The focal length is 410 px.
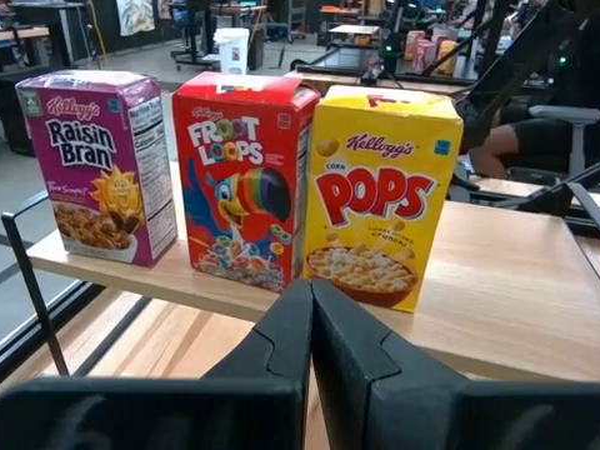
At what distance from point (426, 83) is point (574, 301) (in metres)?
1.51

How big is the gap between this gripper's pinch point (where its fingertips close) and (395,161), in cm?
12.2

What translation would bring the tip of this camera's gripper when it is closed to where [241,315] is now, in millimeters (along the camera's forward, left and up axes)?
(144, 41, -37)

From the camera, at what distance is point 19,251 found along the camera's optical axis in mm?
283

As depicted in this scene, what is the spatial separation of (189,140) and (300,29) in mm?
5478

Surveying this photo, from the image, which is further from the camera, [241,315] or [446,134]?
[241,315]

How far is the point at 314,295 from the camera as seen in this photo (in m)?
0.09

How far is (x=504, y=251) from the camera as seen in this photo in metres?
0.32

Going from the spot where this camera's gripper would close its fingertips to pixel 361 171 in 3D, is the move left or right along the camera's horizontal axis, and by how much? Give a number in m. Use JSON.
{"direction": "right", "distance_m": 0.029}

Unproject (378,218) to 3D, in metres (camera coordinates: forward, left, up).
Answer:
(0.227, -0.043, 0.004)

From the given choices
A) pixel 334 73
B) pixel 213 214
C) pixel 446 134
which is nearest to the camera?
pixel 446 134

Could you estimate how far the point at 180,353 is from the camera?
1.302 ft

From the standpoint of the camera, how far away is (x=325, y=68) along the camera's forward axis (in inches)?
70.67

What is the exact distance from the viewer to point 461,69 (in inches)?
70.12

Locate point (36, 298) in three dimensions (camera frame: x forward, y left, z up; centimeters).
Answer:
(30.3, 20.6, -5.7)

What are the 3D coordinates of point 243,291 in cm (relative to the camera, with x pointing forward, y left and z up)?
(26.0, 3.7, -4.3)

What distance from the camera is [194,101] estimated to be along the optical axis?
215 millimetres

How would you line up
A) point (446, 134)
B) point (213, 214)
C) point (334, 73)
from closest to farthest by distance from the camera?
point (446, 134) < point (213, 214) < point (334, 73)

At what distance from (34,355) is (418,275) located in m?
0.38

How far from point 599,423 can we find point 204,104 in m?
0.21

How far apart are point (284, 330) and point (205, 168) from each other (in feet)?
0.57

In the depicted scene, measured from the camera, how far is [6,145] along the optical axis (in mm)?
3097

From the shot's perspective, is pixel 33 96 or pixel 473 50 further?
pixel 473 50

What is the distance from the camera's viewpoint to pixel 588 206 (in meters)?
0.32

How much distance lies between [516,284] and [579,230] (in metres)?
0.45

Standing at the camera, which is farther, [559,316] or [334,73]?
[334,73]

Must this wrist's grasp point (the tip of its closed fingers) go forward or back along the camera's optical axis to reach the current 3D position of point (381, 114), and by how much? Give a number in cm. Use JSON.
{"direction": "forward", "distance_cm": 9.1}
